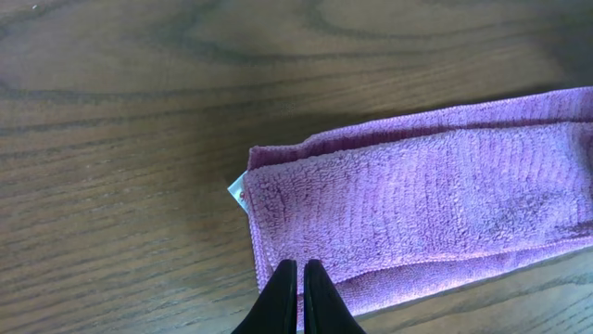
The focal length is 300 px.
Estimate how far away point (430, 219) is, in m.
0.188
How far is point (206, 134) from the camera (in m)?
0.180
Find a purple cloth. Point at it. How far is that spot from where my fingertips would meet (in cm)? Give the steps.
Where the fingertips would meet: at (295, 274), depth ≈ 9.5 cm
Purple cloth: at (435, 199), depth ≈ 19.1 cm
Ahead = object depth − fingertip depth = 19.1 − 9.5 = 9.6 cm
Right of the fingertips ≈ 8.8 cm
Down from the fingertips ≈ -1.4 cm
Straight-line distance = √(ahead² + right² + down²) = √(9.6² + 8.8² + (-1.4)²) = 13.1 cm
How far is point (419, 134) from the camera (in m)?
0.200
